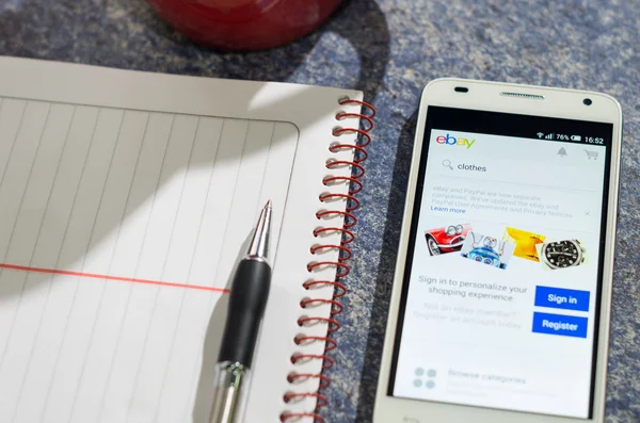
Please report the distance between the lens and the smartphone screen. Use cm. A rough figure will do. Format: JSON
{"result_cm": 32}

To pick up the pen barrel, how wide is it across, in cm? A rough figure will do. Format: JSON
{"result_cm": 1}

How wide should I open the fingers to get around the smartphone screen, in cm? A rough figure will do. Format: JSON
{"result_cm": 6}

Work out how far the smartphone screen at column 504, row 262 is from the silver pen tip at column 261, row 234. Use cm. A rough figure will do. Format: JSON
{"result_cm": 8}

